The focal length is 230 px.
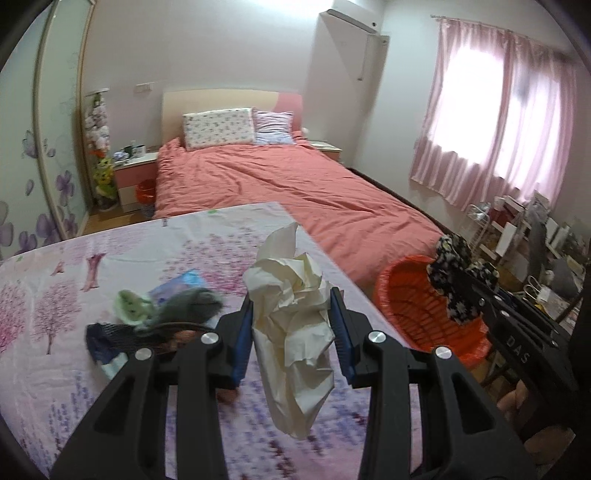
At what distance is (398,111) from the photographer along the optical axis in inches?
91.98

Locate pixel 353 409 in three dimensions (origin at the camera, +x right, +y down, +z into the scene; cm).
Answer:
(6.8, 19.4, 20.2)

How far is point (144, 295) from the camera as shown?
26.4 centimetres

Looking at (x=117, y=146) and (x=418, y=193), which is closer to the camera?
(x=117, y=146)

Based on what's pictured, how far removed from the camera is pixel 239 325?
8.5 cm

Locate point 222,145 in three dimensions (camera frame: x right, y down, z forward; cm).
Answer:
(-63.4, -84.1, 181.3)

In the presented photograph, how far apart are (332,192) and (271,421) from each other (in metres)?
1.270

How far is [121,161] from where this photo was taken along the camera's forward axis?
1.390m

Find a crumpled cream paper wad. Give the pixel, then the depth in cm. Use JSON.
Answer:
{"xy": [292, 332], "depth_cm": 9.6}

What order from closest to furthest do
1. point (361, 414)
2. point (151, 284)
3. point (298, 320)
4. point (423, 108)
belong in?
point (298, 320) → point (361, 414) → point (151, 284) → point (423, 108)

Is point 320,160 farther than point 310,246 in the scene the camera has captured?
Yes

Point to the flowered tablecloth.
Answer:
[55, 295]

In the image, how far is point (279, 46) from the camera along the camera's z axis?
173.3 centimetres

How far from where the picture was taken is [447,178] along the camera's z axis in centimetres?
198.1

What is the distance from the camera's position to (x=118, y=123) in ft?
4.644

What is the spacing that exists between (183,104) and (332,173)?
148.8 cm

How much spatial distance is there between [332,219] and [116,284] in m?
0.936

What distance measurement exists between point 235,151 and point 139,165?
844mm

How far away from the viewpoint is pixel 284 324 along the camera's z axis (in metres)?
0.098
